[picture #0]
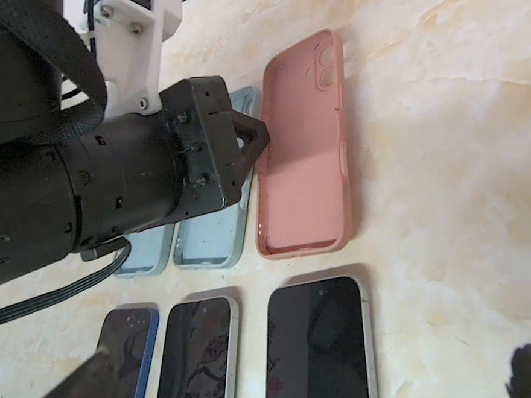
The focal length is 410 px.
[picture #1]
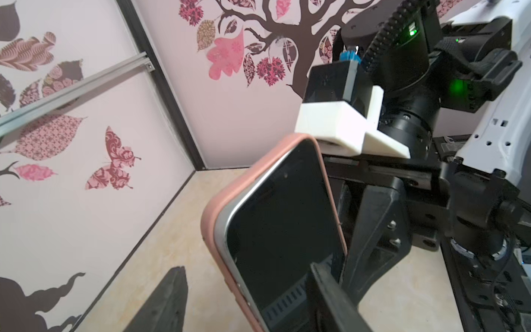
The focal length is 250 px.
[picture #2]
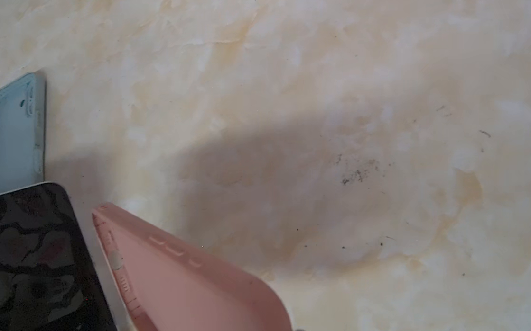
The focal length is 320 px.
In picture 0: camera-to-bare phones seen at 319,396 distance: 24.0cm
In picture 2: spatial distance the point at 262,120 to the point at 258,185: 4.8cm
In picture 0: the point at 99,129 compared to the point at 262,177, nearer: The point at 99,129
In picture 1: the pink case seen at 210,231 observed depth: 10.1cm
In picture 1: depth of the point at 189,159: 98.5cm
